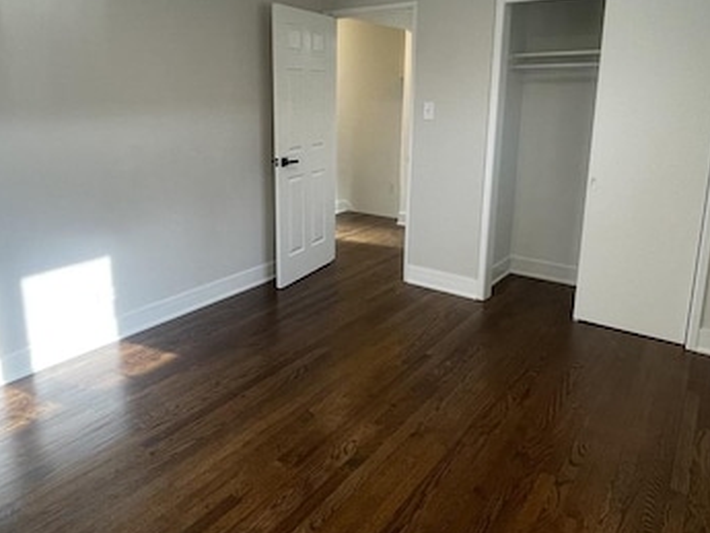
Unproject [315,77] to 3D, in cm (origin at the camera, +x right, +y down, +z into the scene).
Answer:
(-31, -145, 393)

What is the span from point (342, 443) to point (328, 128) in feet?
8.69

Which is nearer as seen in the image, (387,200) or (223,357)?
(223,357)

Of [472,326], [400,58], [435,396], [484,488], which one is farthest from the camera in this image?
[400,58]

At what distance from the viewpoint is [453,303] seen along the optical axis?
3.80m

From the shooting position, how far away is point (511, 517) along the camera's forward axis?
1963 mm

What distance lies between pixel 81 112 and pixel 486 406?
2483mm

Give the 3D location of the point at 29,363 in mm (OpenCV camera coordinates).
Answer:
(-1675, 479, 2753)

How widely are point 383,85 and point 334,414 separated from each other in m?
4.17

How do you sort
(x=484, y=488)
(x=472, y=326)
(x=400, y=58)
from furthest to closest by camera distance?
(x=400, y=58) > (x=472, y=326) > (x=484, y=488)

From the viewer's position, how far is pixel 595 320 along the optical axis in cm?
349

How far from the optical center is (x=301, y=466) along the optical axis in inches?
85.1

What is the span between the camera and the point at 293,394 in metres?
2.64

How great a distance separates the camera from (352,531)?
1.88 metres

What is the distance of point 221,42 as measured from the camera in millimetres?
3305

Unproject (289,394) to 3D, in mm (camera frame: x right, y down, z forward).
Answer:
(-326, 584, 2643)

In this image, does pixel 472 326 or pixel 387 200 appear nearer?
pixel 472 326

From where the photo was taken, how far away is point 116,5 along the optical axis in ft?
8.83

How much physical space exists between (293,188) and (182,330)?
1.31m

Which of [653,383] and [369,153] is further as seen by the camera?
[369,153]

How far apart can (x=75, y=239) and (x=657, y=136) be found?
3229mm

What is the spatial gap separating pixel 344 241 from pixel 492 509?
3.53m

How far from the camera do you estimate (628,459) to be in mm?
2273
